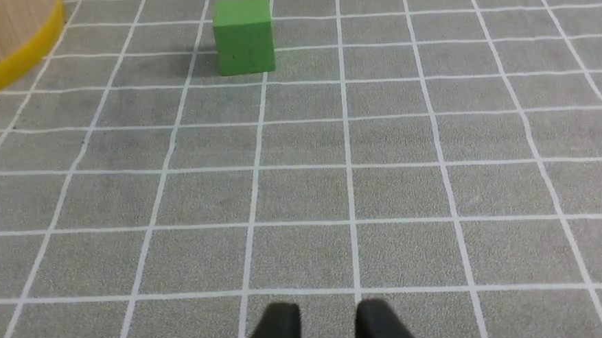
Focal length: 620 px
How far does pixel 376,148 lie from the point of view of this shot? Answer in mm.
I'd say 338 mm.
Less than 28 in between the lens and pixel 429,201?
yes
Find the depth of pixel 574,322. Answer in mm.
Pixel 574,322 sits about 251 mm away.
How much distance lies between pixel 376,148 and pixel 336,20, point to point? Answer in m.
Around 0.142 m.
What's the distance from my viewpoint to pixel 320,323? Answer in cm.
Around 25.7 cm.
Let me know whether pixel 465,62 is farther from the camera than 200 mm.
yes
